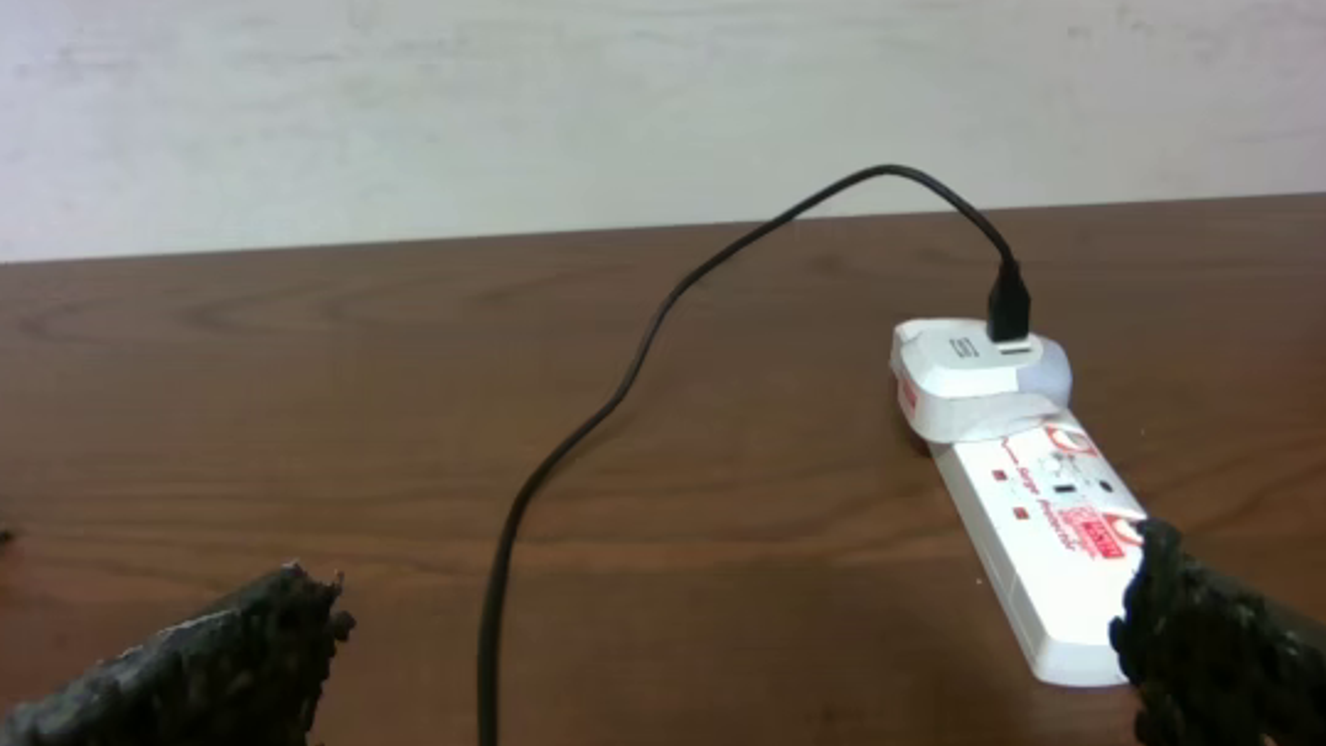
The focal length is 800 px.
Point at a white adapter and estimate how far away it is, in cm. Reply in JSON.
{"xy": [1049, 510], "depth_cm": 30.5}
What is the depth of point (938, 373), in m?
0.34
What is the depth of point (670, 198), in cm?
61.6
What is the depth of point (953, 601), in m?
0.30
